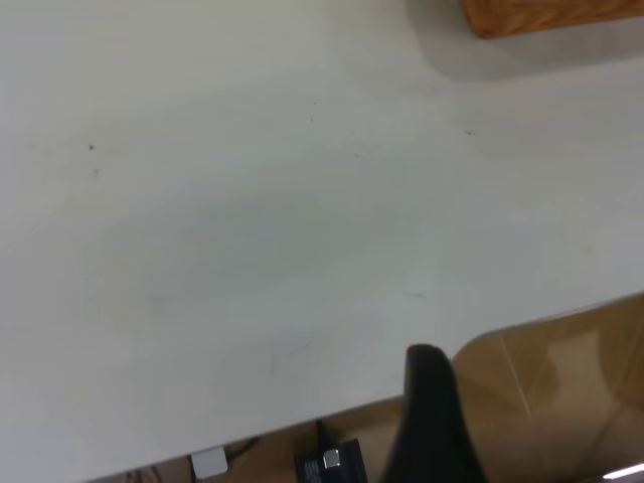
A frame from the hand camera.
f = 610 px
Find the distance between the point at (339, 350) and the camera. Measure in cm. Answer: about 41.0 centimetres
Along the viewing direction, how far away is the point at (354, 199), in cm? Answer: about 44.3 centimetres
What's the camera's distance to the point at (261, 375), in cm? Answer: about 40.4 centimetres
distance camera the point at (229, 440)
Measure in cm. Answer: about 39.1 centimetres
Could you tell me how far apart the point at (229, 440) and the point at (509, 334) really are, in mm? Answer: about 197 millimetres
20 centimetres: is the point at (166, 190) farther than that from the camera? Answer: yes
